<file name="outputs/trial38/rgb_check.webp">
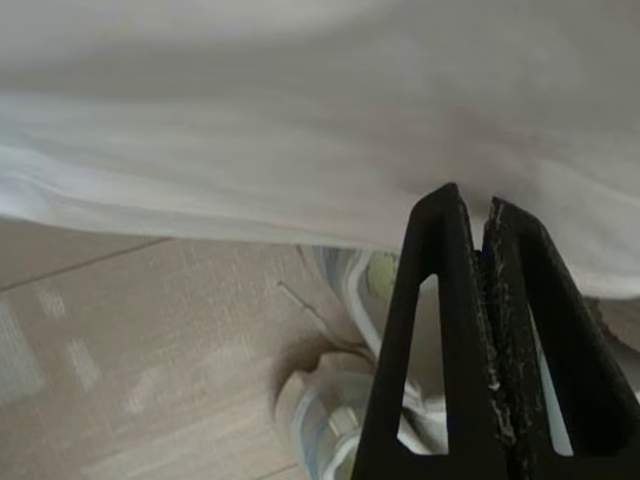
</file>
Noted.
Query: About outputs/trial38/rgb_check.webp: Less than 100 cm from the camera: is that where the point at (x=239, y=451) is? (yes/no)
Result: Yes
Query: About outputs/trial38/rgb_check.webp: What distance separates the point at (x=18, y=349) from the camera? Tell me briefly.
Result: It's 58.7 cm away.
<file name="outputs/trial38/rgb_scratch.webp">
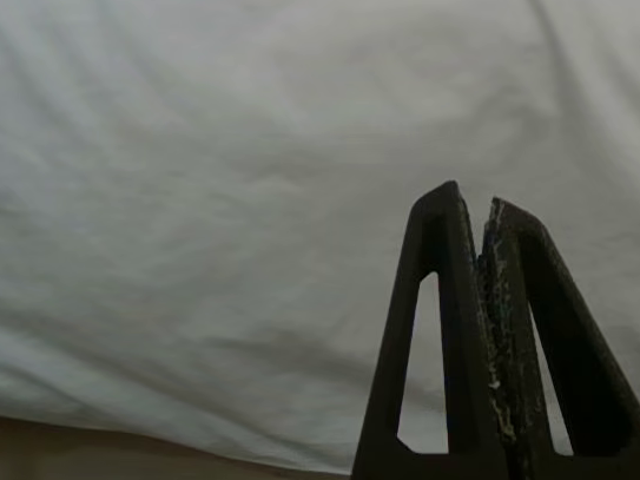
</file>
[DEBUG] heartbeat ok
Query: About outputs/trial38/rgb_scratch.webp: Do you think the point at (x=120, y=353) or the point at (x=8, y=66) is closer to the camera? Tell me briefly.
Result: The point at (x=8, y=66).
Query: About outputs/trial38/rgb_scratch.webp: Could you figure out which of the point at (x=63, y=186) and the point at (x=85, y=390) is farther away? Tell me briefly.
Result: I think the point at (x=85, y=390).
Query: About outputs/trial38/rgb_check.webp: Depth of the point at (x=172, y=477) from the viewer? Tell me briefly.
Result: It's roughly 63.8 cm from the lens.
